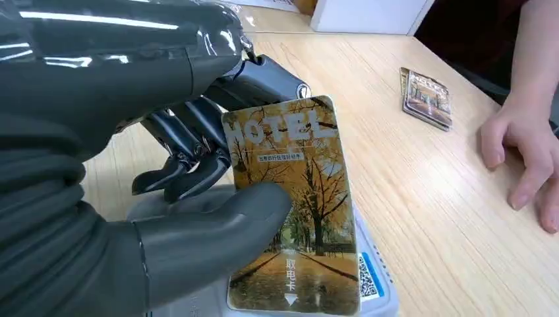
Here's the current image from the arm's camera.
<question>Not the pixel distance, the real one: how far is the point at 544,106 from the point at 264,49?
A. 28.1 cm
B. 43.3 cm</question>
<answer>A</answer>
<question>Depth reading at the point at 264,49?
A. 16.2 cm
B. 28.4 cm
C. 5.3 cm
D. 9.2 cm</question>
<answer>B</answer>
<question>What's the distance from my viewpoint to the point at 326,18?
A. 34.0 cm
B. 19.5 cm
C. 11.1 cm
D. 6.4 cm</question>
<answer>A</answer>
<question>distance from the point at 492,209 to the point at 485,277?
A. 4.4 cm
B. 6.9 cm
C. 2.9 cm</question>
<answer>B</answer>
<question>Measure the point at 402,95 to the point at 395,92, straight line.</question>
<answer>0.8 cm</answer>
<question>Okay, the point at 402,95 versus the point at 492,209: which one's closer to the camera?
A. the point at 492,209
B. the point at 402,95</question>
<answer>A</answer>
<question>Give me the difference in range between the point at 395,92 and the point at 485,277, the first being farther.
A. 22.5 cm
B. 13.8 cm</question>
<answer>B</answer>
